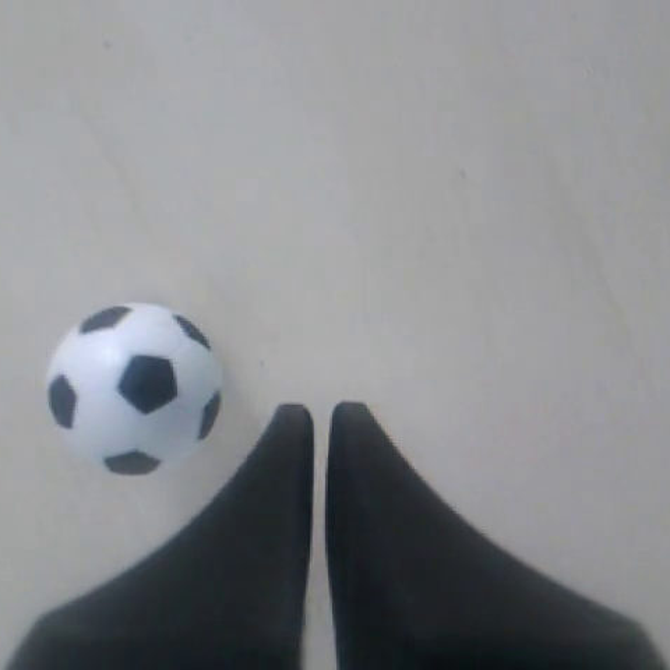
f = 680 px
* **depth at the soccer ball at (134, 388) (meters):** 0.127
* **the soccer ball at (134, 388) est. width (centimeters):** 3.2
